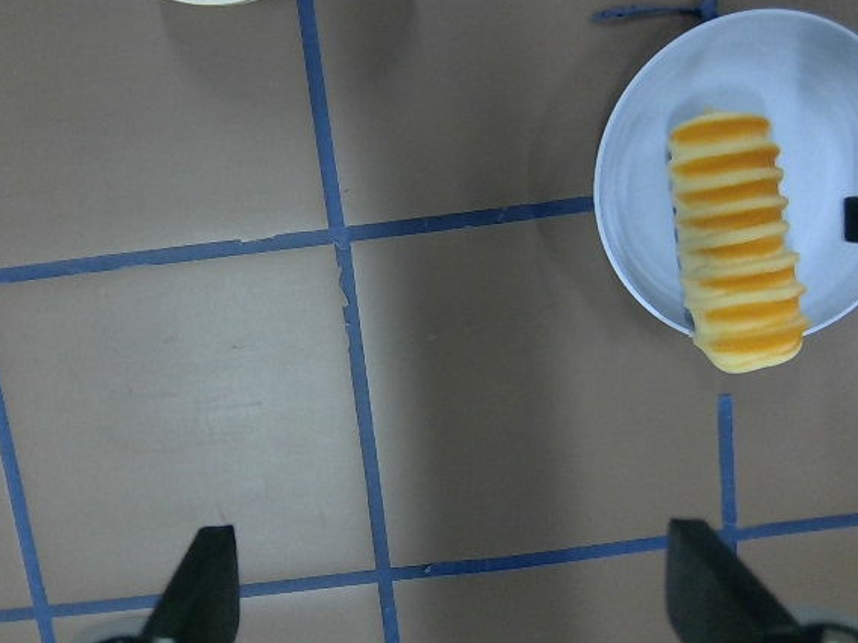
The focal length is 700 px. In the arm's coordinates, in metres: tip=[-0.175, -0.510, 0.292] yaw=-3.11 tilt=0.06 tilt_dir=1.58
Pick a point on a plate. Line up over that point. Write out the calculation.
Plate: pixel (790, 67)
Going straight down, the gripper lands at: (412, 296)
Gap right in the picture: about 0.231 m
Gap up in the picture: about 0.142 m
Picture right, in the arm's axes = (cos(yaw), sin(yaw)) = (cos(-3.11), sin(-3.11)) = (-1.000, -0.032)
Picture up, in the arm's axes = (-sin(yaw), cos(yaw)) = (0.032, -1.000)
Move = gap right * picture right + gap up * picture up = 0.231 * (-1.000, -0.032) + 0.142 * (0.032, -1.000) = (-0.226, -0.149) m
Goal = tip + move = (-0.175, -0.510) + (-0.226, -0.149) = (-0.401, -0.659) m
Length of the move = sqrt((-0.226)^2 + (-0.149)^2) = 0.271 m
Lined up before moving (within 0.02 m)? 0.271 >= 0.02, so no
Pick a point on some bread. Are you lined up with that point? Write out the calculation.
Bread: pixel (743, 291)
Going straight down, the gripper lands at: (412, 296)
Gap right in the picture: about 0.191 m
Gap up in the picture: about 0.011 m
Picture right, in the arm's axes = (cos(yaw), sin(yaw)) = (cos(-3.11), sin(-3.11)) = (-1.000, -0.032)
Picture up, in the arm's axes = (-sin(yaw), cos(yaw)) = (0.032, -1.000)
Move = gap right * picture right + gap up * picture up = 0.191 * (-1.000, -0.032) + 0.011 * (0.032, -1.000) = (-0.191, -0.017) m
Goal = tip + move = (-0.175, -0.510) + (-0.191, -0.017) = (-0.366, -0.527) m
Length of the move = sqrt((-0.191)^2 + (-0.017)^2) = 0.192 m
Lined up (within 0.02 m)? 0.192 >= 0.02, so no
